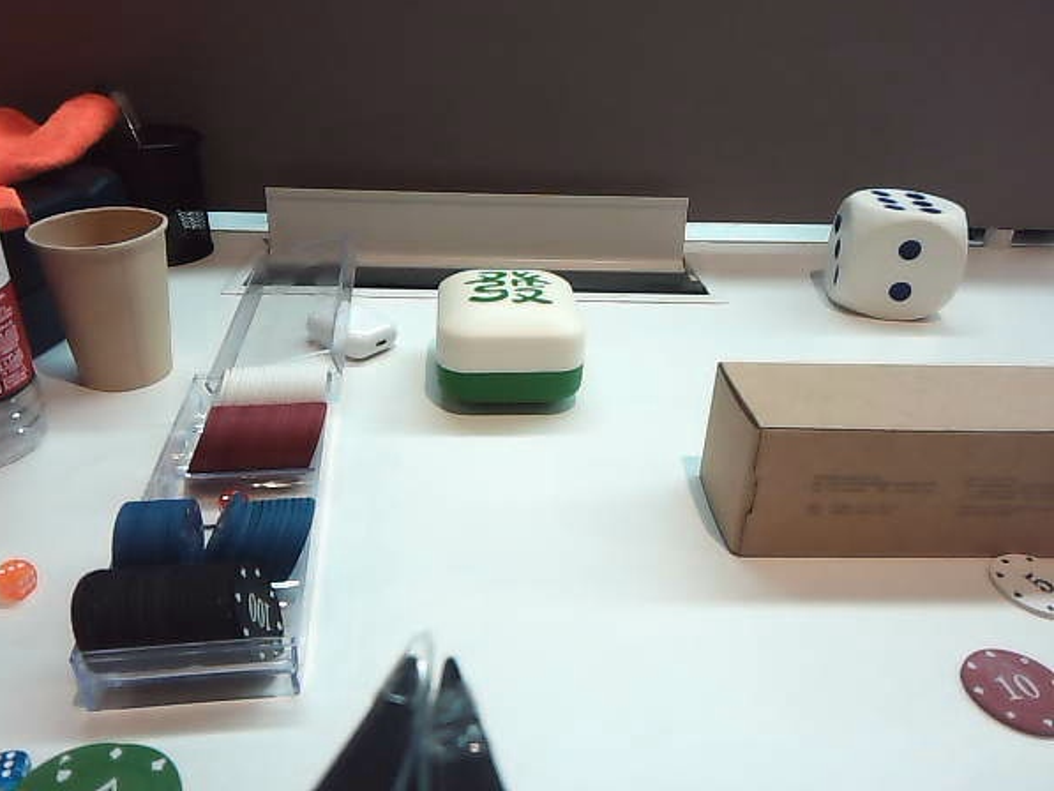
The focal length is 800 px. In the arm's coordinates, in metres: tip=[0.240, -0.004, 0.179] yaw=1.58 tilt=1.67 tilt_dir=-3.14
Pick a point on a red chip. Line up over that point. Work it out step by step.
Red chip: at (1008, 684)
Going straight down, the gripper lands: below the picture
Offset right in the picture: about 0.196 m
Offset up in the picture: about 0.159 m
Picture right, in the arm's axes = (cos(yaw), sin(yaw)) = (cos(1.58), sin(1.58)) = (-0.009, 1.000)
Picture up, in the arm's axes = (-sin(yaw), cos(yaw)) = (-1.000, -0.009)
Move = offset right * picture right + offset up * picture up = 0.196 * (-0.009, 1.000) + 0.159 * (-1.000, -0.009) = (-0.161, 0.195) m
Goal = tip + move = (0.240, -0.004) + (-0.161, 0.195) = (0.079, 0.191) m
Distance to move = sqrt((-0.161)^2 + 0.195^2) = 0.253 m
Lined up before moving (within 0.02 m)? 0.253 >= 0.02, so no
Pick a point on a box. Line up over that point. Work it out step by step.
Box: at (832, 459)
Going straight down, the gripper lands: below the picture
Offset right in the picture: about 0.147 m
Offset up in the picture: about 0.228 m
Picture right, in the arm's axes = (cos(yaw), sin(yaw)) = (cos(1.58), sin(1.58)) = (-0.009, 1.000)
Picture up, in the arm's axes = (-sin(yaw), cos(yaw)) = (-1.000, -0.009)
Move = offset right * picture right + offset up * picture up = 0.147 * (-0.009, 1.000) + 0.228 * (-1.000, -0.009) = (-0.229, 0.145) m
Goal = tip + move = (0.240, -0.004) + (-0.229, 0.145) = (0.011, 0.141) m
Distance to move = sqrt((-0.229)^2 + 0.145^2) = 0.271 m
Lined up before moving (within 0.02 m)? 0.271 >= 0.02, so no
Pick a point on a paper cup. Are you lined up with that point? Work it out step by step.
Paper cup: at (103, 256)
Going straight down, the gripper lands: below the picture
Offset right in the picture: about -0.210 m
Offset up in the picture: about 0.351 m
Picture right, in the arm's axes = (cos(yaw), sin(yaw)) = (cos(1.58), sin(1.58)) = (-0.009, 1.000)
Picture up, in the arm's axes = (-sin(yaw), cos(yaw)) = (-1.000, -0.009)
Move = offset right * picture right + offset up * picture up = -0.210 * (-0.009, 1.000) + 0.351 * (-1.000, -0.009) = (-0.349, -0.213) m
Goal = tip + move = (0.240, -0.004) + (-0.349, -0.213) = (-0.109, -0.217) m
Distance to move = sqrt((-0.349)^2 + (-0.213)^2) = 0.409 m
Lined up (within 0.02 m)? 0.409 >= 0.02, so no
